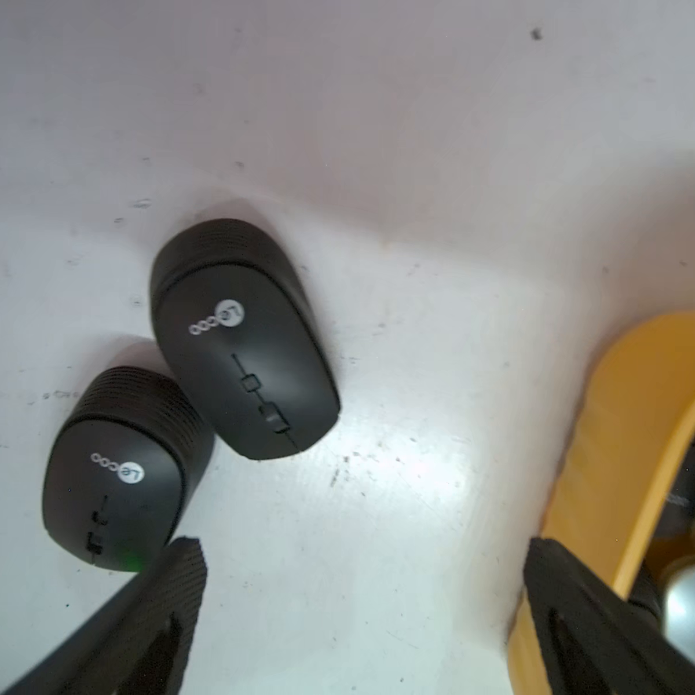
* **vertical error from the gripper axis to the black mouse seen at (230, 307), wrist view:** 34 mm up.
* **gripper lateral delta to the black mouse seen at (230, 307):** 47 mm to the left.
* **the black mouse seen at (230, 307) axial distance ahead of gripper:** 69 mm.
